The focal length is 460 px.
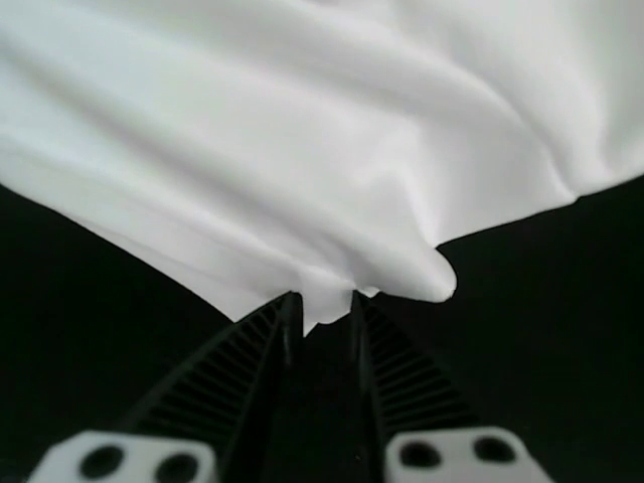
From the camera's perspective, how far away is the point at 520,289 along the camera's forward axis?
129 mm

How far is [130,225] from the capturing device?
129 millimetres

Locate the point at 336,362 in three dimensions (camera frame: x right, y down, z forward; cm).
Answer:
(0.7, 4.3, 15.2)

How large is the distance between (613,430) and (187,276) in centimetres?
15.5

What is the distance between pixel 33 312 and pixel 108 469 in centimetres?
10.4

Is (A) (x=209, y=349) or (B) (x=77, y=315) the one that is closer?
(A) (x=209, y=349)

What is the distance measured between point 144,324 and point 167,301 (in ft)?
0.049

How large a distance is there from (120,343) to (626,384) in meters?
0.167

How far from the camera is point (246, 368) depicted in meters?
0.097

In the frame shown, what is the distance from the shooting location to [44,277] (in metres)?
0.144

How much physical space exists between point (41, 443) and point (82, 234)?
130 mm

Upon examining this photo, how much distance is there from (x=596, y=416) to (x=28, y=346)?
0.657ft

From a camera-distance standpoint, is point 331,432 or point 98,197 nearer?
point 98,197

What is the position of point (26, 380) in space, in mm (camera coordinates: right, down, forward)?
(-112, 57, 177)

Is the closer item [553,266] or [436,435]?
[436,435]

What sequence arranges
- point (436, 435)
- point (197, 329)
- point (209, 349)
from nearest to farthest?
point (436, 435), point (209, 349), point (197, 329)

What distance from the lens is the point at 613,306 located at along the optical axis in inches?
5.08

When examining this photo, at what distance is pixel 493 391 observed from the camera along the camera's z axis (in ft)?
0.508

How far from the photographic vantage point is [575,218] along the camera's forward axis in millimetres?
116

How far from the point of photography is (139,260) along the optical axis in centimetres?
13.3

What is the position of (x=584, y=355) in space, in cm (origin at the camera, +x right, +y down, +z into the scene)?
(8.2, 3.7, 14.1)

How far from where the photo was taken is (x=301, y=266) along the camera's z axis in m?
0.135

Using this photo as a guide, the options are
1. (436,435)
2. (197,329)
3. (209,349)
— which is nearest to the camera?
(436,435)
